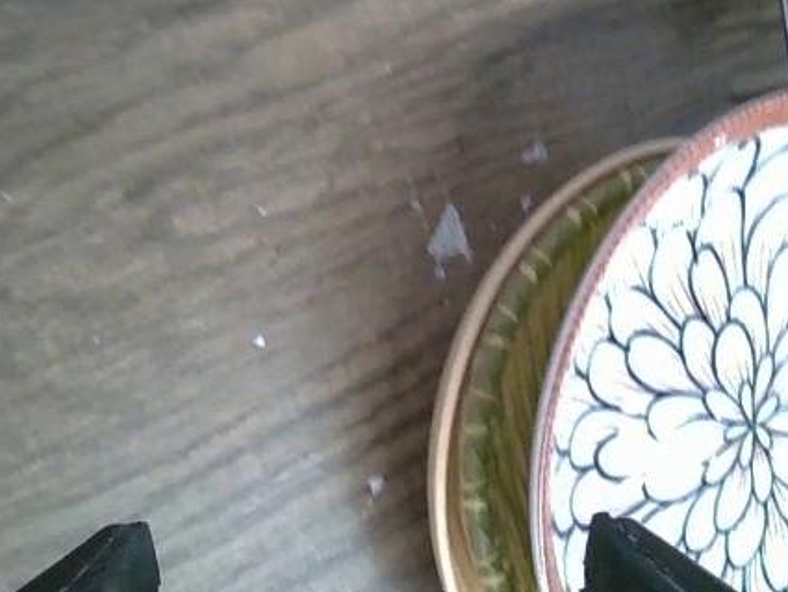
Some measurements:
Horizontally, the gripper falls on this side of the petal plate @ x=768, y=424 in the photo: left
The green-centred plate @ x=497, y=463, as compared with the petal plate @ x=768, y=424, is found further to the left in the image.
